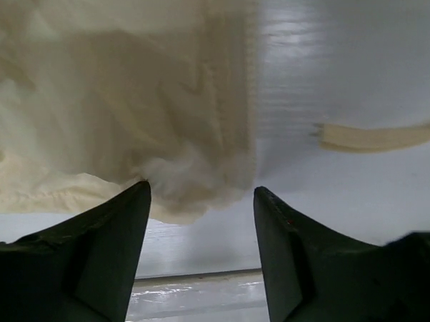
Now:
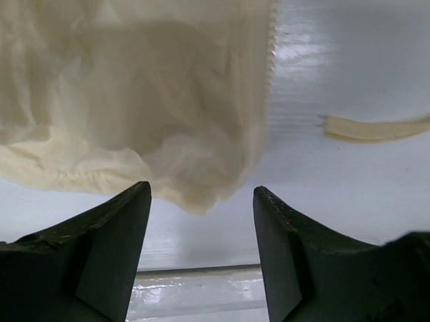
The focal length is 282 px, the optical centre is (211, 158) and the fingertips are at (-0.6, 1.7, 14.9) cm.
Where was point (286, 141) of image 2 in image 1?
[277, 153]
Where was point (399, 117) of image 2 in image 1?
[407, 124]
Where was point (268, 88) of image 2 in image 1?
[252, 101]
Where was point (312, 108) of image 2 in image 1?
[305, 116]
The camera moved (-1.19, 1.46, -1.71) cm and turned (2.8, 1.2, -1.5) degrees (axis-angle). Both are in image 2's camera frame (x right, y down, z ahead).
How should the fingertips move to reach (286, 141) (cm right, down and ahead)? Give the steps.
Match in image 1: (277, 153)
Lens distortion: small
With the camera's turn undone = (277, 153) rotated by (-2.8, -1.2, 1.5) degrees = (271, 168)
Disparity in y = 168 − 141 = 27 px
Pixels from centre = 168 − 158 = 10 px
Depth = (focal length × move down − pixels from centre × move ahead) / disparity = (282 × 1.46 − 10 × (-1.71)) / 27 = (411.72 − (-17.1)) / 27 = 428.82 / 27 = 15.9 cm
Right of the camera = (x − centre x) × depth / focal length = (286 − 211) × 15.9 / 282 = 4.2 cm
Down from the camera = (y − centre y) × depth / focal length = (141 − 158) × 15.9 / 282 = -1.0 cm
Offset = (right, down, depth) − fingertips = (4.2, -1.0, 15.9) − (-0.6, 1.7, 14.9) = (4.8, -2.7, 1.0) cm
Between the fingers? no
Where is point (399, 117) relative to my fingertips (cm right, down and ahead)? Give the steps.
Match in image 1: (407, 124)
Lens distortion: small
With the camera's turn undone = (407, 124) rotated by (-2.8, -1.2, 1.5) degrees = (398, 143)
Disparity in y = 143 − 117 = 26 px
Pixels from centre = 143 − 158 = -15 px
Depth = (focal length × move down − pixels from centre × move ahead) / disparity = (282 × 1.46 − (-15) × (-1.71)) / 26 = (411.72 − 25.65) / 26 = 386.07 / 26 = 14.8 cm
Right of the camera = (x − centre x) × depth / focal length = (399 − 211) × 14.8 / 282 = 9.9 cm
Down from the camera = (y − centre y) × depth / focal length = (117 − 158) × 14.8 / 282 = -2.2 cm
Offset = (right, down, depth) − fingertips = (9.9, -2.2, 14.8) − (-0.6, 1.7, 14.9) = (10.5, -3.9, -0.1) cm
Between the fingers? no
